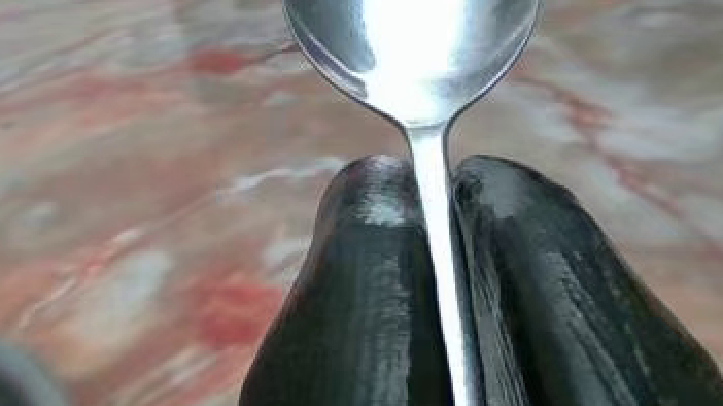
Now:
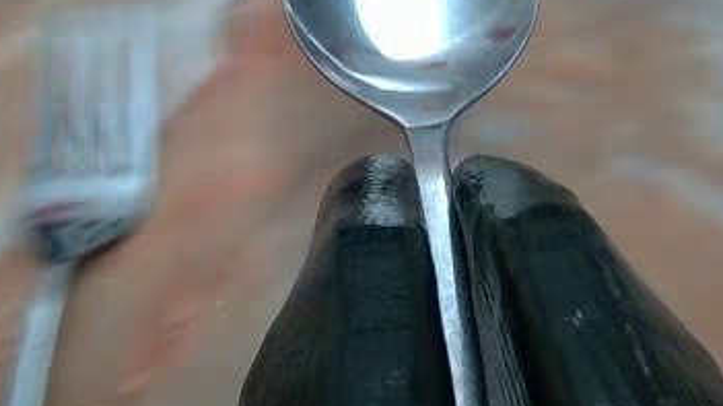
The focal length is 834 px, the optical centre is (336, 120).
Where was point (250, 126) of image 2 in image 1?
hidden
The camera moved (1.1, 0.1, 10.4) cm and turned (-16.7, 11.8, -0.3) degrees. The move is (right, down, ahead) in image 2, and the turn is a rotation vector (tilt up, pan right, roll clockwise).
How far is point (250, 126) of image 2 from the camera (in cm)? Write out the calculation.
Same point in image 1: hidden, so can't triangulate
Estimated depth ≈ 16.4 cm
